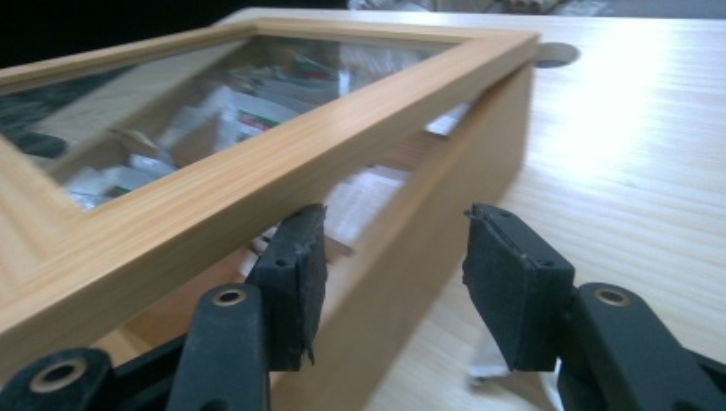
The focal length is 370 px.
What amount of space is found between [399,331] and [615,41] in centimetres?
32.9

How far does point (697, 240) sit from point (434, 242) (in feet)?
0.45

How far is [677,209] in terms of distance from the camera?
0.20 m

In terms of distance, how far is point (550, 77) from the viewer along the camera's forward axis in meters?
0.31

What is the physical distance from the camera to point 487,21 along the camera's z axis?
411 millimetres

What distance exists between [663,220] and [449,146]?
133 millimetres

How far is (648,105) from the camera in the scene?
0.854ft

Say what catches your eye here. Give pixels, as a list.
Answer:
- glass lid (283, 141)

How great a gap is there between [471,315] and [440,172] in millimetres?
79

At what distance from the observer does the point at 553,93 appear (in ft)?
0.96

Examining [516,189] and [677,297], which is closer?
[677,297]

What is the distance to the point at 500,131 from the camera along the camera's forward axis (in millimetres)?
187

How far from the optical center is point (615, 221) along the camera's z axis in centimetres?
20.2

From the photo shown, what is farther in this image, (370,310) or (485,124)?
(485,124)

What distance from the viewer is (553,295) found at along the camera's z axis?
67mm

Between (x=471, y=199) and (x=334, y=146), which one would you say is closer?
(x=334, y=146)

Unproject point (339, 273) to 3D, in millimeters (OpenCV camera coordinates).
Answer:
(-8, 23, 126)

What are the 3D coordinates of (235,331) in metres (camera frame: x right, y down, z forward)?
(-0.021, 0.021, 0.062)
